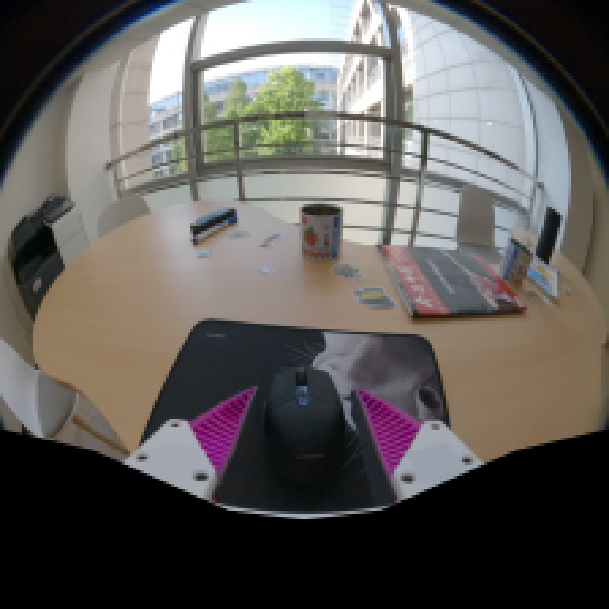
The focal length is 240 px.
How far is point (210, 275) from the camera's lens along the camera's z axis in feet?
1.256

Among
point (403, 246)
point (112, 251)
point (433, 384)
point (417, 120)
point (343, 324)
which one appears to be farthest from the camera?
point (417, 120)

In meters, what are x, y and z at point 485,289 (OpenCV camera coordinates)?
(0.329, -0.026, 0.341)

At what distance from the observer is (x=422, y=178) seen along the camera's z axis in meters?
1.366

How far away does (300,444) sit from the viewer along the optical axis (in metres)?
0.146

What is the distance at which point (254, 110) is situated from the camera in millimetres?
1213

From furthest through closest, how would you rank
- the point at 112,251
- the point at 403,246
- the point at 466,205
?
the point at 466,205 → the point at 112,251 → the point at 403,246

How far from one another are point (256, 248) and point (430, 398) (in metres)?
0.389

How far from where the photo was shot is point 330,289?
0.348 metres

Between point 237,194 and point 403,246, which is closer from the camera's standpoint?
point 403,246

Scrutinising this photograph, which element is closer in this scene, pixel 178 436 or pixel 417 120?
pixel 178 436

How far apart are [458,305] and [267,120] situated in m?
1.636

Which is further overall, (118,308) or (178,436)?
(118,308)

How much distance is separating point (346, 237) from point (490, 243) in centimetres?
111.2

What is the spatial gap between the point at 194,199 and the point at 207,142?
49.2cm

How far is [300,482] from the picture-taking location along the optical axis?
143 millimetres

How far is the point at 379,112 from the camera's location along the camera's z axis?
1.184 metres

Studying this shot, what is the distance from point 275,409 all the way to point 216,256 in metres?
0.348

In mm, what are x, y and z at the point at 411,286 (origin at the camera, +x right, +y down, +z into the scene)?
(165, -26, 342)

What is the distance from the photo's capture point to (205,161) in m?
1.511

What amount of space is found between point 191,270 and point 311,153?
1.468 meters

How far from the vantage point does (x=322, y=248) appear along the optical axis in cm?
39.7

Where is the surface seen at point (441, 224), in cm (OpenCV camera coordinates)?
(110.4, -64.1, 161.2)
